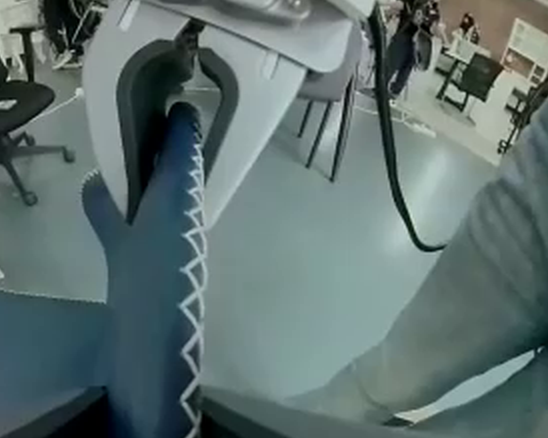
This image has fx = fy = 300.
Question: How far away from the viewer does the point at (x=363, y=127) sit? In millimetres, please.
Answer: roughly 2353 millimetres

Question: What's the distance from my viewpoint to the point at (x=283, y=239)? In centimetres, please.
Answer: roughly 131.8 centimetres

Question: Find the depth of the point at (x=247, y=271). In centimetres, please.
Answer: roughly 114.7 centimetres

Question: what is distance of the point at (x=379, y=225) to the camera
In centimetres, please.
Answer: roughly 157.2 centimetres

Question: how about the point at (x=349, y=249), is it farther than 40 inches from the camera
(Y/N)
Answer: Y

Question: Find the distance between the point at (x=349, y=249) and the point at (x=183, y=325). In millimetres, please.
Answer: roughly 1344 millimetres

